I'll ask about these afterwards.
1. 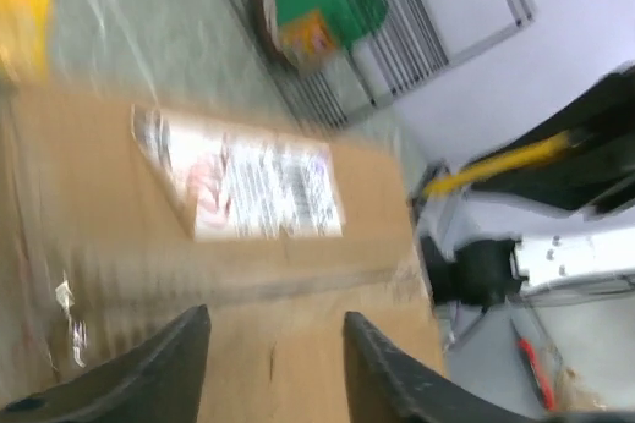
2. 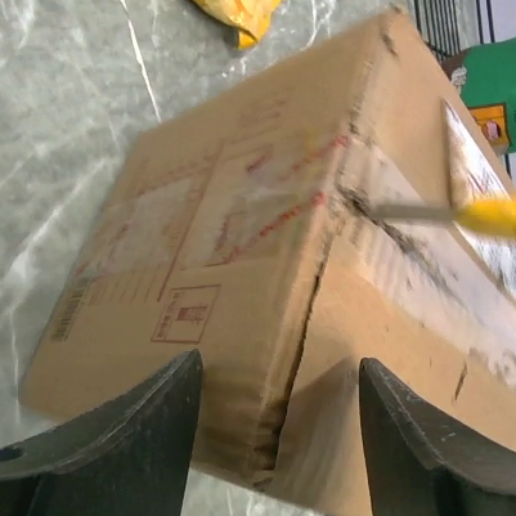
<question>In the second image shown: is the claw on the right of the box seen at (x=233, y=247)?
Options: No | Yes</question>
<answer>Yes</answer>
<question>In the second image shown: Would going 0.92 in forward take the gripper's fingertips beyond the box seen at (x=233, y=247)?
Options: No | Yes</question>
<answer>No</answer>
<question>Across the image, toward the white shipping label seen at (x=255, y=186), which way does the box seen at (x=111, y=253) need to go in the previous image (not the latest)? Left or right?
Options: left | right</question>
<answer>right</answer>
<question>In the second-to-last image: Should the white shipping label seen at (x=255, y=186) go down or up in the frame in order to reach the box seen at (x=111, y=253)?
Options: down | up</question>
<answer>down</answer>
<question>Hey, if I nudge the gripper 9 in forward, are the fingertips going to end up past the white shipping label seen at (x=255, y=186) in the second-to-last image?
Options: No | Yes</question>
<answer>Yes</answer>
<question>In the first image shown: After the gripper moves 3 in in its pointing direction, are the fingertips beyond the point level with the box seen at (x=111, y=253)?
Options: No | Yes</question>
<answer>Yes</answer>
